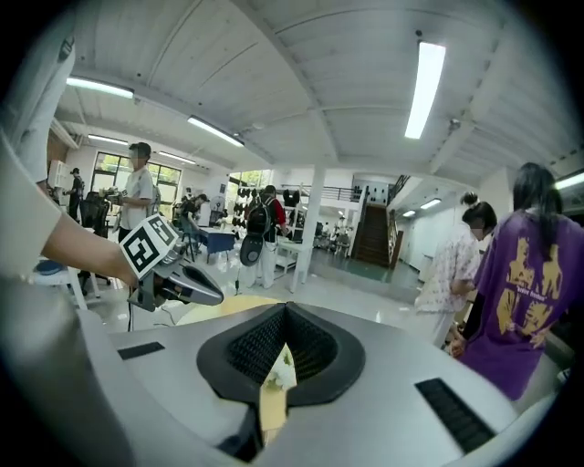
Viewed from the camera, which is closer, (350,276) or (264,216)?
(264,216)

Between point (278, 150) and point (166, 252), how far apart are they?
373.5cm

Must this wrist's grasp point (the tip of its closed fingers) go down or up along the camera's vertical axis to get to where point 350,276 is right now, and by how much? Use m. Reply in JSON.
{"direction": "down", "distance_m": 0.920}

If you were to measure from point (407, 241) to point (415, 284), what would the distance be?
3203mm

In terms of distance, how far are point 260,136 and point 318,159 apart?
145.4cm

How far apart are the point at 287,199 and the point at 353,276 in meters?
2.254

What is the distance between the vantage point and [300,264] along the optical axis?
2558mm

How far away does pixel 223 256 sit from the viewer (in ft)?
10.258

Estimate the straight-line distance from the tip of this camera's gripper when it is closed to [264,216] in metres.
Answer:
1.846

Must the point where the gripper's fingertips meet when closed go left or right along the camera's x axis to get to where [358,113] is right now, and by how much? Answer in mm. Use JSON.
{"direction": "right", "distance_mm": 1003}

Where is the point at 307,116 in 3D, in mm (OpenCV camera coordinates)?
(286, -1925, 1856)

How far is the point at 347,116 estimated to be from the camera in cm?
165.8

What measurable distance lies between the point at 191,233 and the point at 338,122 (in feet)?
11.112

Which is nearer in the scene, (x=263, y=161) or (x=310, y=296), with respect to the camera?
(x=310, y=296)

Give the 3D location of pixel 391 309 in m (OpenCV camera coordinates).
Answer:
(1.827, 1.372, 1.976)

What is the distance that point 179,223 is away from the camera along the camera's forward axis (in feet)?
8.827

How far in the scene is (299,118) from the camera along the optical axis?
1.933m

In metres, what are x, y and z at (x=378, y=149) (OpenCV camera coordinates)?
(1.740, -1.679, 2.222)

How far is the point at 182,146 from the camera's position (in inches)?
118.55

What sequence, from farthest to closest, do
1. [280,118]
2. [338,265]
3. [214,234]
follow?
[338,265] > [214,234] > [280,118]

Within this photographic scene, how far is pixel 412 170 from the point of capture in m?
2.146

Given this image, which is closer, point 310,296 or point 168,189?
point 310,296

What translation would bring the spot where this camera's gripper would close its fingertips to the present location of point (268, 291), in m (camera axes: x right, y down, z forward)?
(-0.350, 0.898, 2.052)

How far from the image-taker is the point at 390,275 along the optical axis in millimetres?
3060

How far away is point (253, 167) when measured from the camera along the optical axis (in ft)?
13.668

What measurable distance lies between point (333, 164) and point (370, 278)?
2.751 m

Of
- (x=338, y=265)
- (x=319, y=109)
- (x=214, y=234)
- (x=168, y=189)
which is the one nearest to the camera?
(x=319, y=109)
